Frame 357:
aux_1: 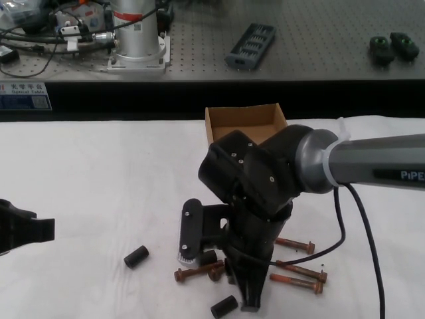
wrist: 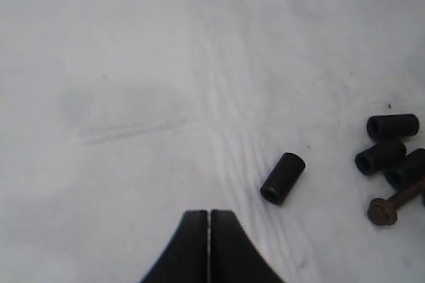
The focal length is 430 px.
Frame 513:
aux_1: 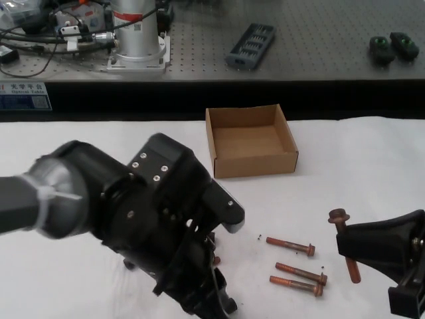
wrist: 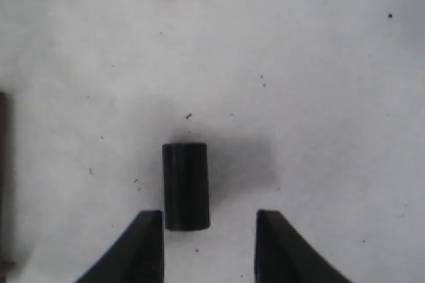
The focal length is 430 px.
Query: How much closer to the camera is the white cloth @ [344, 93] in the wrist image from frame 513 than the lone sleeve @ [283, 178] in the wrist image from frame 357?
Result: 93 millimeters
